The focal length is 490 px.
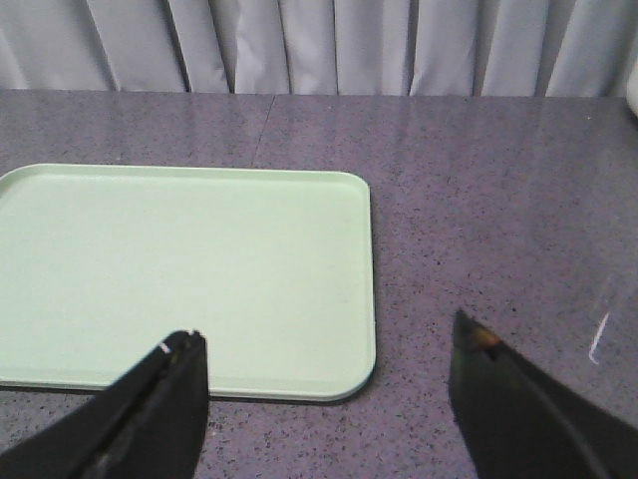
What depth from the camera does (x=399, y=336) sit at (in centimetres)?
35.0

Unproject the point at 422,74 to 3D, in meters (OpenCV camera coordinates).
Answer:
(0.146, -0.210, 0.675)

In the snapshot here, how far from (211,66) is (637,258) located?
22.14 inches

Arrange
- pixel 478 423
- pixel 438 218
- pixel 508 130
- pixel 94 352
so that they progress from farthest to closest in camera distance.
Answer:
pixel 508 130, pixel 438 218, pixel 94 352, pixel 478 423

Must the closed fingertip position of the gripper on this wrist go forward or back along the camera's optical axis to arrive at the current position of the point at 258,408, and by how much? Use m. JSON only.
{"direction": "forward", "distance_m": 0.190}

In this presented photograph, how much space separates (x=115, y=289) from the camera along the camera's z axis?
387 millimetres

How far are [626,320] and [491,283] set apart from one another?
0.310 feet

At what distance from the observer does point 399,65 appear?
0.670m

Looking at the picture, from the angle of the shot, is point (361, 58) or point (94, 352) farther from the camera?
point (361, 58)

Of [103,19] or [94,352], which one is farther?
[103,19]

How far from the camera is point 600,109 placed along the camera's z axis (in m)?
0.654

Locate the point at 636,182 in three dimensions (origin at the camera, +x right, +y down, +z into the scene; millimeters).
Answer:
(329, -47, 509)

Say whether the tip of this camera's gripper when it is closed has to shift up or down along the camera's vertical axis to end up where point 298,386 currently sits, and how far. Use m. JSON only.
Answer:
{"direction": "down", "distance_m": 0.070}

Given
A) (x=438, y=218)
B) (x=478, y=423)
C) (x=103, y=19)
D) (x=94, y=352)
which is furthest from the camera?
(x=103, y=19)

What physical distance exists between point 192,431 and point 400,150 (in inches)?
19.77

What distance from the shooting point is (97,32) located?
67.7 cm

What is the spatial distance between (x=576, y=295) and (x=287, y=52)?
0.485 m

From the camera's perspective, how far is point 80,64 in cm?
70.6

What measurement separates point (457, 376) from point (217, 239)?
34.8cm

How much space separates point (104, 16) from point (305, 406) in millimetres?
592

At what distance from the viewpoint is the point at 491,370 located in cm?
9.1

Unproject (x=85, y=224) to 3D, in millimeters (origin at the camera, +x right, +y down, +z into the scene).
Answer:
(-212, -4, 454)

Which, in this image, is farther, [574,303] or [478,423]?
[574,303]

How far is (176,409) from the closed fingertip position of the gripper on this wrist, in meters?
0.036

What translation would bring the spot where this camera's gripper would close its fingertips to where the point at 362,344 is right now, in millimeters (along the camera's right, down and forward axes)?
(29, 49, 226)

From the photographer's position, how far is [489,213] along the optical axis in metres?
0.470

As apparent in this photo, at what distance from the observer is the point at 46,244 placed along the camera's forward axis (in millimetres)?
430
